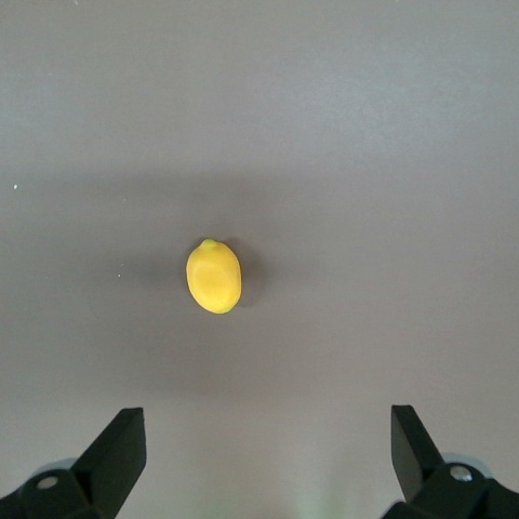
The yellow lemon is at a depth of 475mm.
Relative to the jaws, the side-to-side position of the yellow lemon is 78mm left.
